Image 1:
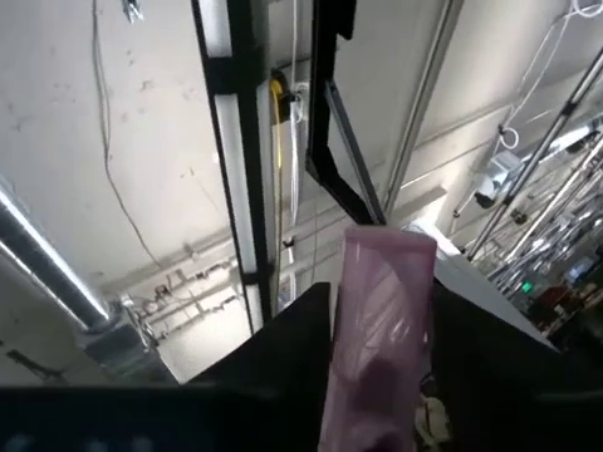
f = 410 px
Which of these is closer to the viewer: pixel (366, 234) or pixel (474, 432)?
pixel (474, 432)
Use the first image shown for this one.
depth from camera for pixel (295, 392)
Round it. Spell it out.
six centimetres
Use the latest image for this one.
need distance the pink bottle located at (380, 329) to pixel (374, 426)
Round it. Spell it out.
three centimetres
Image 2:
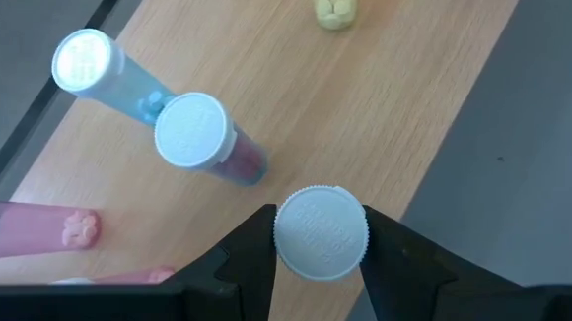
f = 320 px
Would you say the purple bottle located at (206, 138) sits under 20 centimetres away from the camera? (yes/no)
yes
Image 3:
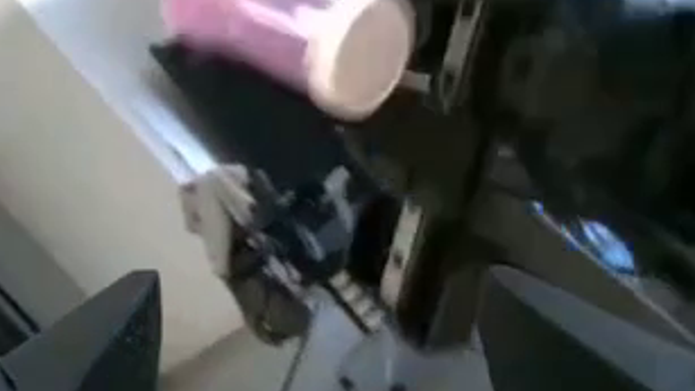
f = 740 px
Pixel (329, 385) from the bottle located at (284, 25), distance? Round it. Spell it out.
three hundred forty centimetres
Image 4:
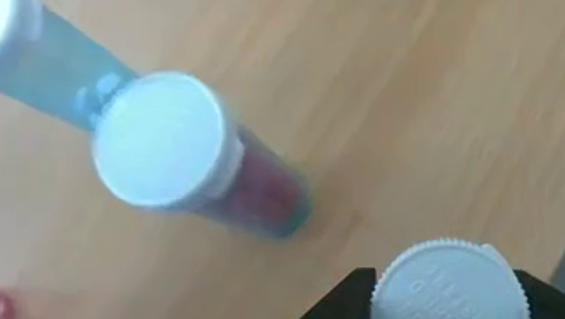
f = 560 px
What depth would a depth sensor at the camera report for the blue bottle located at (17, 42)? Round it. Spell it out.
thirteen centimetres
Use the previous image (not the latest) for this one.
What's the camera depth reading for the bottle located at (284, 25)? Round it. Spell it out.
nineteen centimetres
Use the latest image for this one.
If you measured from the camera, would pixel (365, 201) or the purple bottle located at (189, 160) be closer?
the purple bottle located at (189, 160)
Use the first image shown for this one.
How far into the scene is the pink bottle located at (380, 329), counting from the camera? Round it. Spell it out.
nine centimetres
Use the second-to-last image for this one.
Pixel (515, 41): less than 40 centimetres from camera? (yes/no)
yes
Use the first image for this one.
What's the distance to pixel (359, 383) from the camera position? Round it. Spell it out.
ten centimetres
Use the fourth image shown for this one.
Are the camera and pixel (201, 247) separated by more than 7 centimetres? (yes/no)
yes
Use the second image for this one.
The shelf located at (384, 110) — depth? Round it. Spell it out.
sixteen centimetres
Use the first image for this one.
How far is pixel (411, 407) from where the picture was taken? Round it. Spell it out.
ten centimetres
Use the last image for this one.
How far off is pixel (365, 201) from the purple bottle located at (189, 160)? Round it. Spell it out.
six centimetres
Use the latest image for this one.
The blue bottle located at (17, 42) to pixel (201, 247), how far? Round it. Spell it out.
seven centimetres
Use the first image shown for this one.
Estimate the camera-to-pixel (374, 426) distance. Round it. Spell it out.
ten centimetres
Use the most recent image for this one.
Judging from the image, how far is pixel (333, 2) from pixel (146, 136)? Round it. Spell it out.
nine centimetres
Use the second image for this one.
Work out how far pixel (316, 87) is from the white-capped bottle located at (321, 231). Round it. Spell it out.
ten centimetres
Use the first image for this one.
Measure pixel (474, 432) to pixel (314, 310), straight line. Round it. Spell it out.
four centimetres
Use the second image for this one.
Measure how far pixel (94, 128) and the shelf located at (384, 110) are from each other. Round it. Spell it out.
sixteen centimetres
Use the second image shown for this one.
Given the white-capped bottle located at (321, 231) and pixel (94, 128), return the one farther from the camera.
pixel (94, 128)
